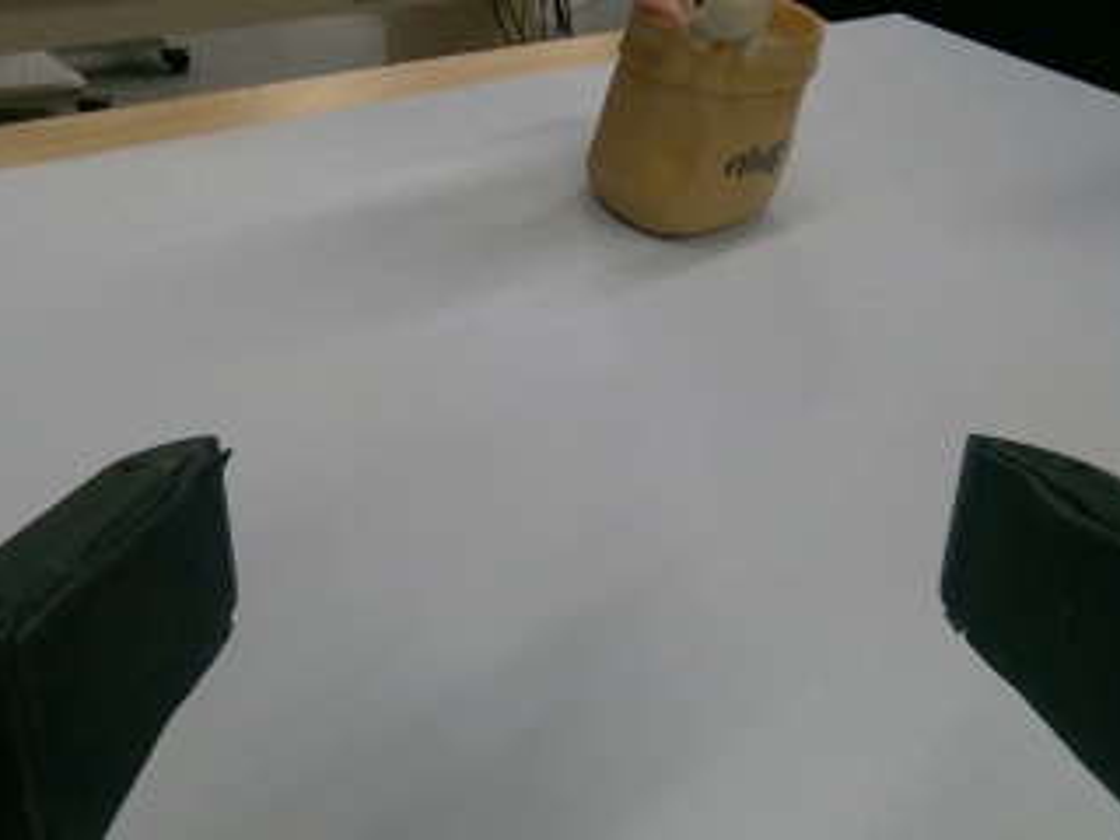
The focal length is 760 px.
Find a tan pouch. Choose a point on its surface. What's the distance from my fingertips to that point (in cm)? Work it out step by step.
Where the fingertips would meet: at (573, 470), depth ≈ 11.4 cm
Tan pouch: at (691, 148), depth ≈ 28.7 cm
Ahead = object depth − fingertip depth = 28.7 − 11.4 = 17.3 cm
Right of the fingertips ≈ 6.0 cm
Down from the fingertips ≈ -11.1 cm
Distance = √(ahead² + right² + down²) = √(17.3² + 6.0² + (-11.1)²) = 21.4 cm
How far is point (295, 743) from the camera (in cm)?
15.8
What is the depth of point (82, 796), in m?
0.063
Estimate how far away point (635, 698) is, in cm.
17.1
